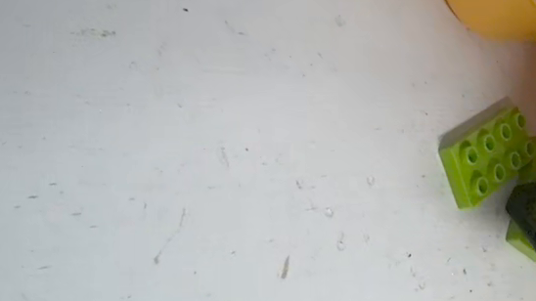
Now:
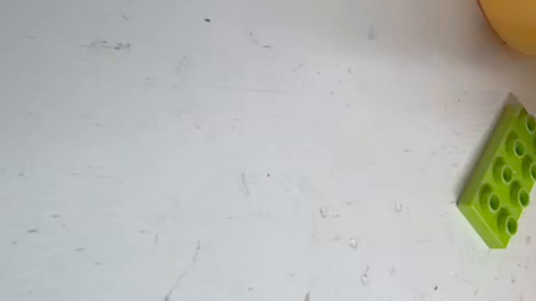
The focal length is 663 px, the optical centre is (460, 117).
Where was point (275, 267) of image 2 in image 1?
[256, 233]
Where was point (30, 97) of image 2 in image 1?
[27, 78]
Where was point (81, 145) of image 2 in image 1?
[74, 121]
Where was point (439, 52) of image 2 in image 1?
[405, 38]
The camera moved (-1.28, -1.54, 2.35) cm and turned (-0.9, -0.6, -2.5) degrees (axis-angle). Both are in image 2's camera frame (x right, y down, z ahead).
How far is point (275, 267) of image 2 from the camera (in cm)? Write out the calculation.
Match in image 1: (256, 233)
Lens distortion: small, but non-square pixels can throw off triangulation
Depth by eye ≈ 23.6 cm
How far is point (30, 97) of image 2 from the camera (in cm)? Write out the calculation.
Match in image 1: (27, 78)
Lens distortion: small
With the camera's turn undone = (27, 78) rotated by (0.9, 0.6, 2.5) degrees = (39, 49)
Disparity in y = 49 − 97 = -48 px
Pixels from centre = 49 − 117 = -68 px
Depth = (focal length × move down − pixels from centre × move ahead) ÷ disparity = (663 × (-1.54) − (-68) × 2.35) ÷ (-48) = (-1021.02 − (-159.8)) ÷ (-48) = -861.22 ÷ (-48) = 17.9 cm
